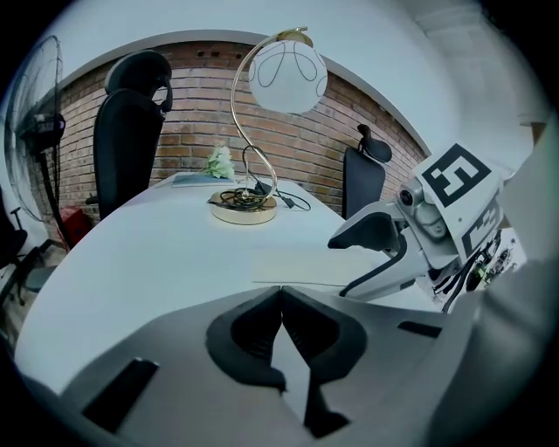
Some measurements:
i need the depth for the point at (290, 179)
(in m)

approximately 0.756 m

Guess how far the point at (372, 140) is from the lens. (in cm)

approximately 59.1 cm

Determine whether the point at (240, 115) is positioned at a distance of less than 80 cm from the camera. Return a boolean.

true

